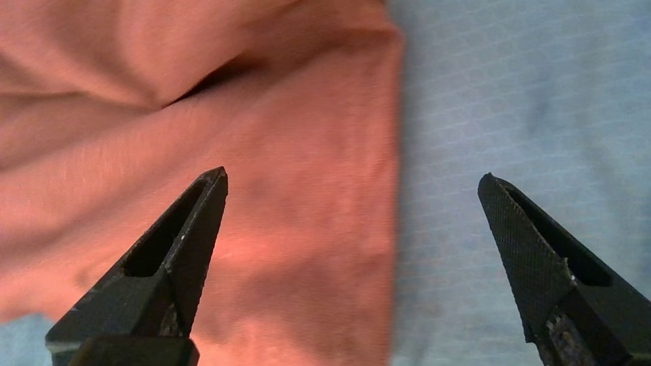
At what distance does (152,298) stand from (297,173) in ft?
0.361

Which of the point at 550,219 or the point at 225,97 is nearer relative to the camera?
the point at 550,219

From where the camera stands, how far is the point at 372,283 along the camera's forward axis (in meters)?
0.163

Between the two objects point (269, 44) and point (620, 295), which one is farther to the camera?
point (269, 44)

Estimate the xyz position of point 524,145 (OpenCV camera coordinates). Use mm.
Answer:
(85, -17, 141)

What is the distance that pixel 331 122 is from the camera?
0.163 meters

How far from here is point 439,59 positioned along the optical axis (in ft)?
0.475

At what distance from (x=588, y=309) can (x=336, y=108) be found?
124mm

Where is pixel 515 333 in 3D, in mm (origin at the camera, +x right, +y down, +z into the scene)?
(88, 69, 151)

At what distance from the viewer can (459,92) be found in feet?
0.476

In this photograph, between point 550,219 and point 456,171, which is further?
point 456,171

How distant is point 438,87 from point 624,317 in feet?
0.356

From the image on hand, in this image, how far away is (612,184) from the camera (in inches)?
5.28

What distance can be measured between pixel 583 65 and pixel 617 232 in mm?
71

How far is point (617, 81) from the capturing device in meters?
0.131

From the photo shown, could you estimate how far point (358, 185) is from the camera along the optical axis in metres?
0.161

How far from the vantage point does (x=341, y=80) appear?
0.521 feet

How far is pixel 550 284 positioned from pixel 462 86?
0.314 feet

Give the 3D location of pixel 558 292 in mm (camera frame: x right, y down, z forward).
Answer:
(53, 25, 74)

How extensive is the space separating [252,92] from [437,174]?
9.9 centimetres

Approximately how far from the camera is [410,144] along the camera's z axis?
15.3 centimetres
